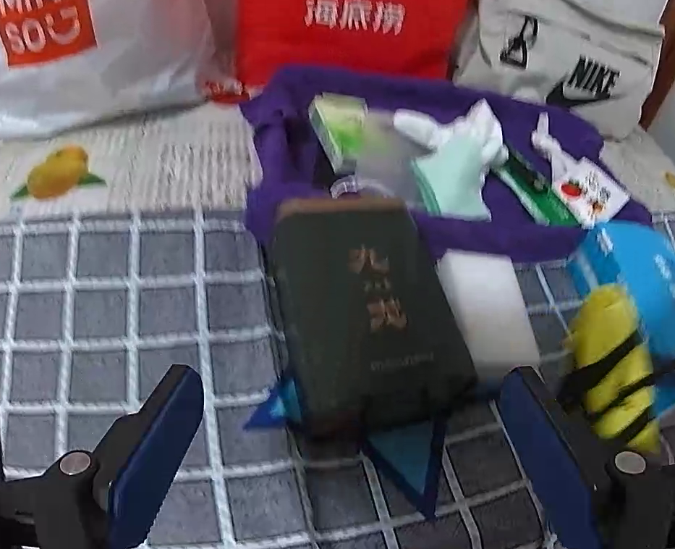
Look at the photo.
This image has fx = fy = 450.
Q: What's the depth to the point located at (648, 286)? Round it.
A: 10 inches
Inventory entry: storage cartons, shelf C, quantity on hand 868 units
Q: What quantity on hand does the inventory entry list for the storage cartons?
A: The entry lists 868 units on hand.
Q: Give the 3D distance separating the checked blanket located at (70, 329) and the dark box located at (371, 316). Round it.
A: 7 inches
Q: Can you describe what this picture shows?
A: A dark box with Chinese characters sits between two gripper fingers above a checked cloth, with a purple cloth-like container of small items and several bags behind it.
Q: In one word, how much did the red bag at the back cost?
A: Unknown
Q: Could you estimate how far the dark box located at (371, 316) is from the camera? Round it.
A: 8 inches
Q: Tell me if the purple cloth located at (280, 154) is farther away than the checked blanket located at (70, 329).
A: yes
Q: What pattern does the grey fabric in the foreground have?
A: It has a grid of white lines forming checks.
